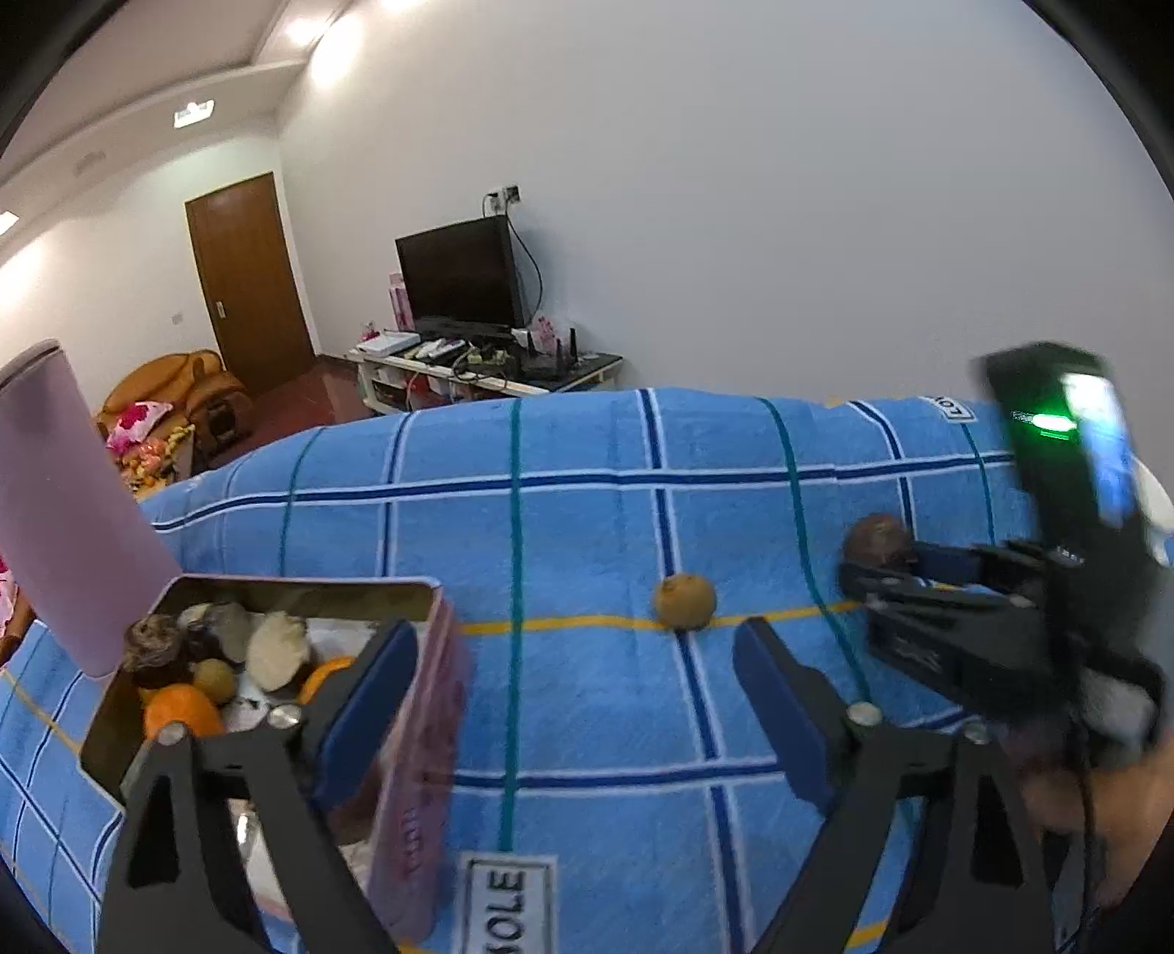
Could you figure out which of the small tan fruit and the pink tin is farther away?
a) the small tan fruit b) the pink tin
a) the small tan fruit
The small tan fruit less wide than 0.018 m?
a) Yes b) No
b) No
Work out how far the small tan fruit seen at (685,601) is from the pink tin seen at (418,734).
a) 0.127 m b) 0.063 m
a) 0.127 m
